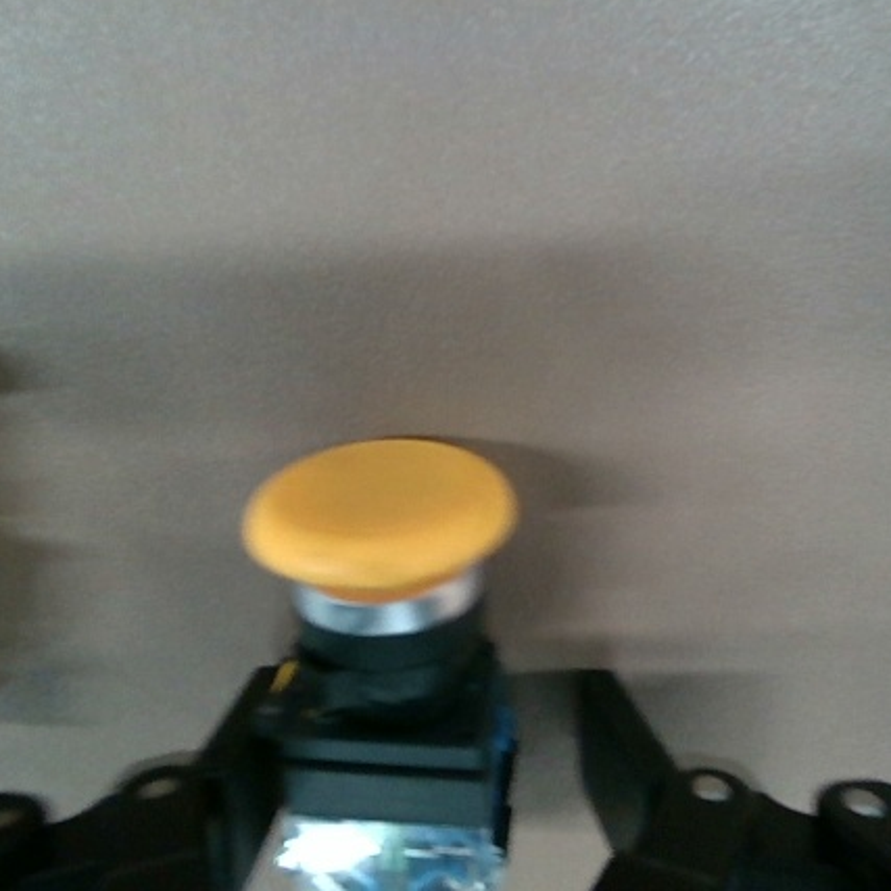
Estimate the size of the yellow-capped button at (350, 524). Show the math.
Actual size: about 4.0 cm
Endpoints: (245, 539), (516, 501)
Size in the image = sqrt((516 - 245)^2 + (539 - 501)^2) = 274 px
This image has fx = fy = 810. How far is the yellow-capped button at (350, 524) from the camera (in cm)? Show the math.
Distance = focal length * actual size / size in the image = 810 * 4.0 / 274 = 11.8 cm
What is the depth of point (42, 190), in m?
0.130
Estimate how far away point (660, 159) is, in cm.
12.0
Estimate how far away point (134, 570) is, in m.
0.150
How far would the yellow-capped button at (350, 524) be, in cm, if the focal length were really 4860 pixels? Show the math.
Distance = focal length * actual size / size in the image = 4860 * 4.0 / 274 = 70.9 cm
